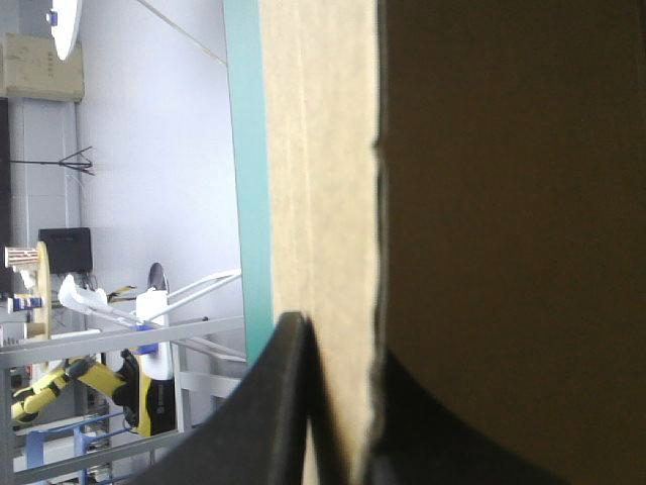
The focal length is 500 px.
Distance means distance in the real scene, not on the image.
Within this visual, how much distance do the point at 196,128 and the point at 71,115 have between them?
2466mm

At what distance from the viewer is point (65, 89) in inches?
170.86

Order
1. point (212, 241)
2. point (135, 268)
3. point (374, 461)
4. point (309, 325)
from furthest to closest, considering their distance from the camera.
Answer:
point (135, 268) > point (212, 241) > point (309, 325) > point (374, 461)

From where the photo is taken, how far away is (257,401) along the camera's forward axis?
0.079 metres

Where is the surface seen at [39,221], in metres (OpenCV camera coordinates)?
(-2.389, 0.036, 4.316)

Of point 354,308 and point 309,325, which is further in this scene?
point 309,325

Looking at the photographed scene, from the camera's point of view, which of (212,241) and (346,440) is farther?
(212,241)

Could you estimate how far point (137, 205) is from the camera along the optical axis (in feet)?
10.964

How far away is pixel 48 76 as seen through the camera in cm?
427.9

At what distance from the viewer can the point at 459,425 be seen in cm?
7.1

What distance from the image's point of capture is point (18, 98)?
427.7 cm

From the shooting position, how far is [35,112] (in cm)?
434.7

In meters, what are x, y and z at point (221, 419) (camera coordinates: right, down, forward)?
(-0.014, 0.030, 0.074)

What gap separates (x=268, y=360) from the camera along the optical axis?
92 millimetres

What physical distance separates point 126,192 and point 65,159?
126.9cm

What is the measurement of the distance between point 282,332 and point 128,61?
3.729 meters

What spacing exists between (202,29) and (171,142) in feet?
2.289

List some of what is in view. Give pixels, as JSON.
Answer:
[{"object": "box", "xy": [324, 152]}]
